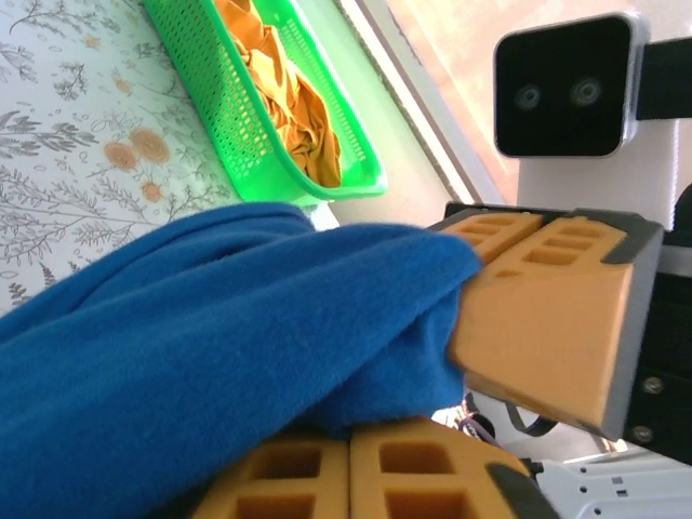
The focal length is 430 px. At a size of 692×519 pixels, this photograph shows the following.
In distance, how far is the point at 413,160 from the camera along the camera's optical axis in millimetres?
717

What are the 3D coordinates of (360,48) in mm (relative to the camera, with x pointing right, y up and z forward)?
(31, 341, 683)

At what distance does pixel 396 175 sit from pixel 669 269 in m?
0.625

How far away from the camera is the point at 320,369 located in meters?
0.064

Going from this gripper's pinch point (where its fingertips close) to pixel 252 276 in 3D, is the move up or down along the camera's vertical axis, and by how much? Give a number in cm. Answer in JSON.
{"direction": "up", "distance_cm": 3.2}

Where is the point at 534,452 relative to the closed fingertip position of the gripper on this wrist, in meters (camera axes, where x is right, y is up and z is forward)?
(0.339, -0.306, 0.651)

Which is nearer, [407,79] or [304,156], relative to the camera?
[304,156]

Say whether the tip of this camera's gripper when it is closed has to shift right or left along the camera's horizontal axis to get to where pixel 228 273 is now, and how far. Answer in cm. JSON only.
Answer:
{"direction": "left", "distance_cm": 2.4}

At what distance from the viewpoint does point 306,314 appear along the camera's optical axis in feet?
0.218

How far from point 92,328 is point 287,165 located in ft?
1.122

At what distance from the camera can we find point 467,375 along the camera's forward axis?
0.289 feet

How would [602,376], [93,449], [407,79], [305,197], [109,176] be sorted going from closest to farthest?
[93,449] → [602,376] → [109,176] → [305,197] → [407,79]

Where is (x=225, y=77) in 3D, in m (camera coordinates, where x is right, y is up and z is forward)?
(-0.119, 0.187, 0.434)

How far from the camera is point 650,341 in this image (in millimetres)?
128

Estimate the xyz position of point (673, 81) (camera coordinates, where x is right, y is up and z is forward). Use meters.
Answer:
(0.097, 0.052, 0.123)

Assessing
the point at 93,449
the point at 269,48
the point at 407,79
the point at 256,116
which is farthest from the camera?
the point at 407,79

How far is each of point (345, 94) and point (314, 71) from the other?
59 mm

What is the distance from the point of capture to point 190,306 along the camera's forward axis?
0.262ft

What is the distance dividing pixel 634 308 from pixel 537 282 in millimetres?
25

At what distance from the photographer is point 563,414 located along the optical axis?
8.4 cm

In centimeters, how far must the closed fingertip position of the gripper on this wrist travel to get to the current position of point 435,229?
6.6

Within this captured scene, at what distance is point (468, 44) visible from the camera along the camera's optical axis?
0.616m

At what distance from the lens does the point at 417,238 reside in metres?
0.081

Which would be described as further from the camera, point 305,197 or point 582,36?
point 305,197

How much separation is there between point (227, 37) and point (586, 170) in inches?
14.84

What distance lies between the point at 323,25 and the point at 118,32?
1.167 feet

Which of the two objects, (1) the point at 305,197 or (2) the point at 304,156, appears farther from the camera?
(2) the point at 304,156
